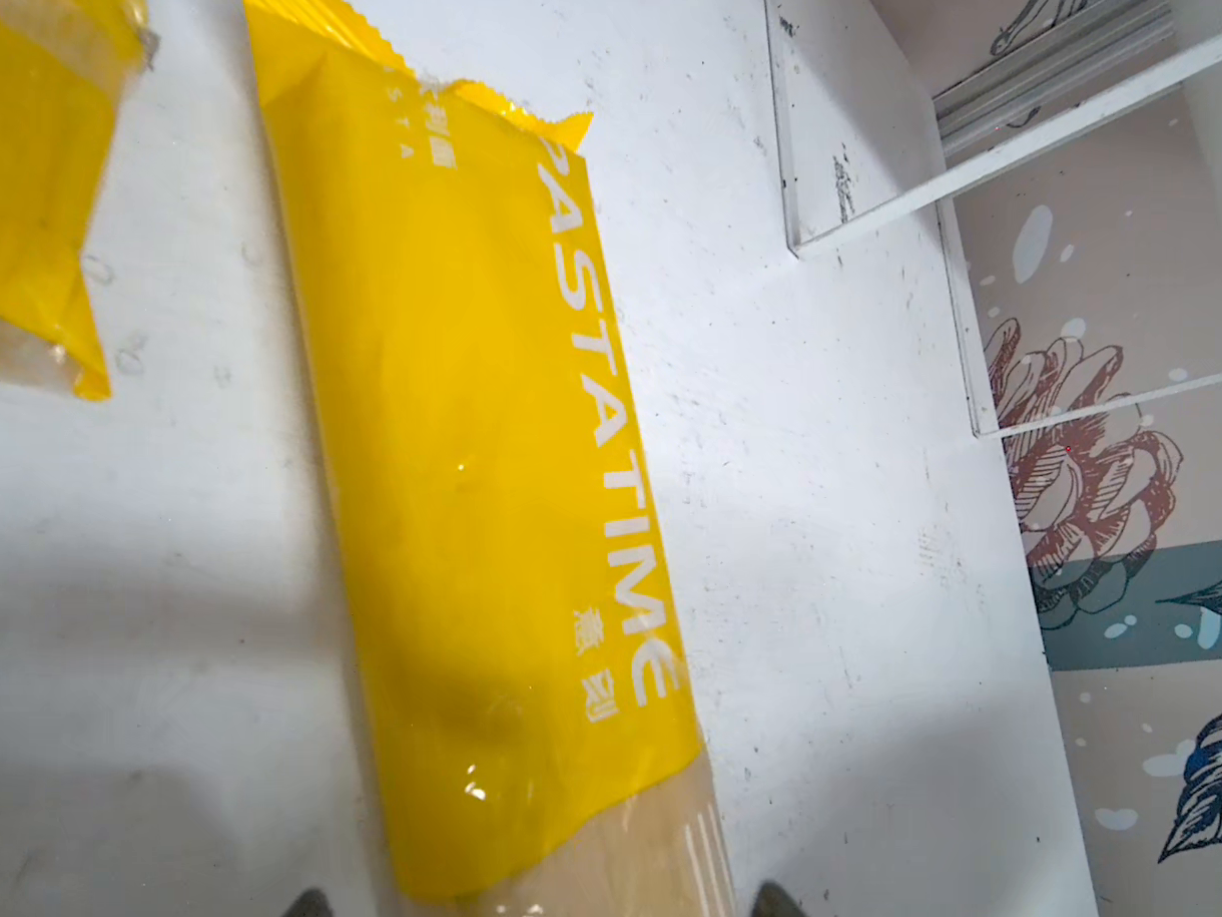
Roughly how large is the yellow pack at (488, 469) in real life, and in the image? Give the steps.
Actual span ~ 13.6 cm
Edge pixels: (421, 84), (554, 847)
Apparent span = sqrt((554 - 421)**2 + (847 - 84)**2) = 775 px
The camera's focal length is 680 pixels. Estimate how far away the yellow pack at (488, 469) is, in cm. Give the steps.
Depth = focal length * actual span / apparent span = 680 * 13.6 / 775 = 11.9 cm
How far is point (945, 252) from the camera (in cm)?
54.9
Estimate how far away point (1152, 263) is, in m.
0.564
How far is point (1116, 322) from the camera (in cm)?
58.0
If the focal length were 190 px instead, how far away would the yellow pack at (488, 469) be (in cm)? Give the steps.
Depth = focal length * actual span / apparent span = 190 * 13.6 / 775 = 3.3 cm
